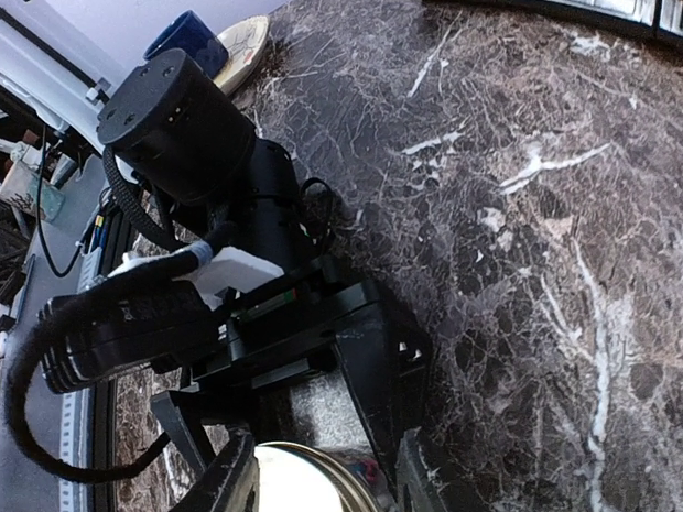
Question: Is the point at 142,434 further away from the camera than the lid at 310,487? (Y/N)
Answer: Y

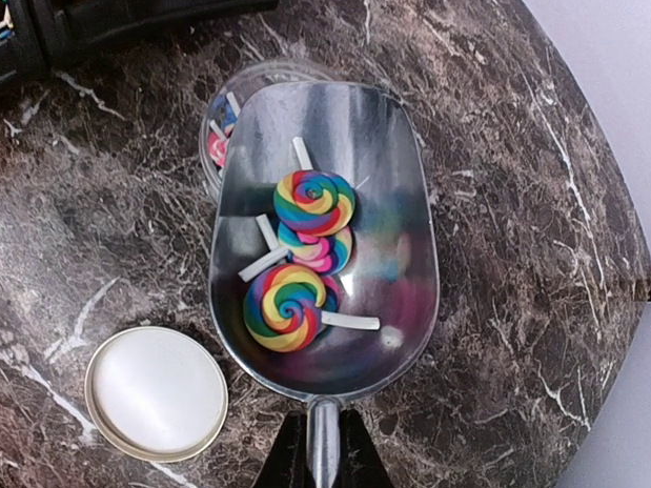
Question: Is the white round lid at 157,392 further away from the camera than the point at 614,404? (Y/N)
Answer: N

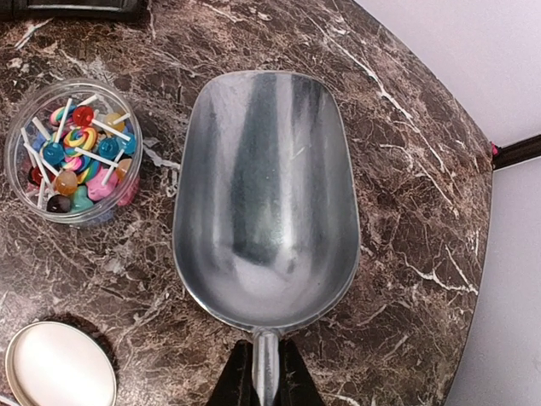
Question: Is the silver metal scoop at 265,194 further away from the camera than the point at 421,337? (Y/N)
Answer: N

